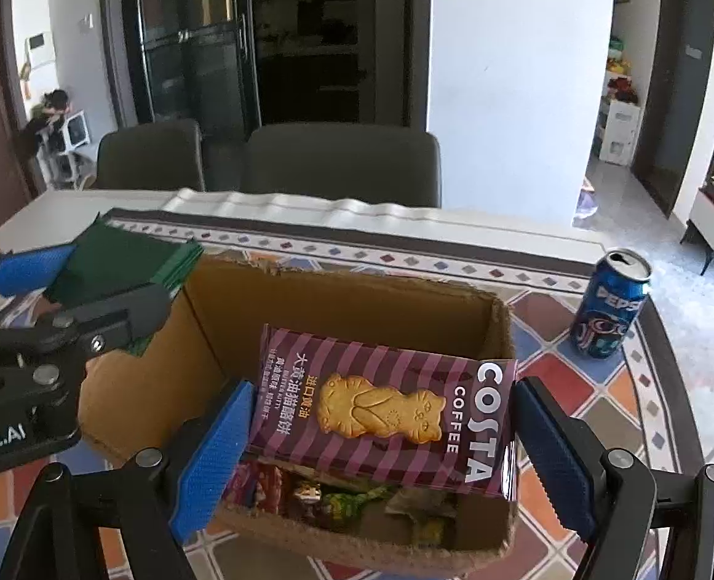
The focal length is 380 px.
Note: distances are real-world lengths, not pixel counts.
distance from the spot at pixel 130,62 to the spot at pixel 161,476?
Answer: approximately 82.2 in
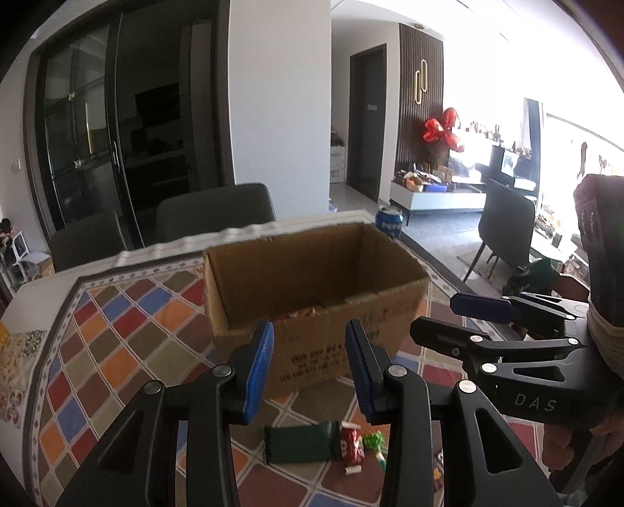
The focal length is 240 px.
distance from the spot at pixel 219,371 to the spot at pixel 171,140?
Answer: approximately 138.6 in
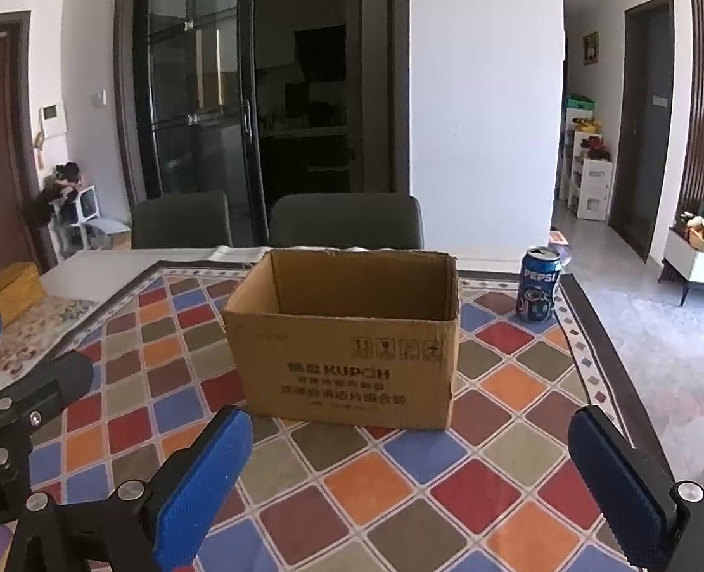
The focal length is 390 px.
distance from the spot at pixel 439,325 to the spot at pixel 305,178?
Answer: approximately 135.7 in
